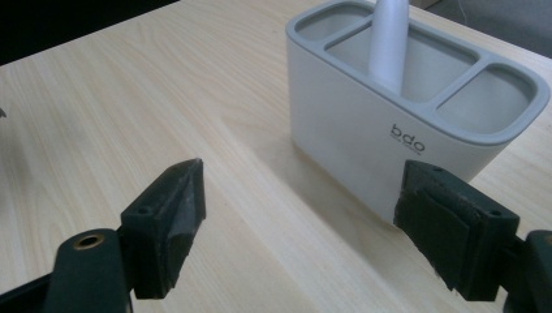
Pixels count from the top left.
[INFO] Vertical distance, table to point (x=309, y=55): 11.1 cm
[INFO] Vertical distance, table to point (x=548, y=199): 0.0 cm
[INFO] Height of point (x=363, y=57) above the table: 9.0 cm
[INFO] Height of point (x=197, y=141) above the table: 0.0 cm
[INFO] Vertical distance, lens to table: 21.5 cm
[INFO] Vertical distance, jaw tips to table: 12.1 cm
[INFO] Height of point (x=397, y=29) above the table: 11.5 cm
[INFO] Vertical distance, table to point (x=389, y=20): 11.9 cm
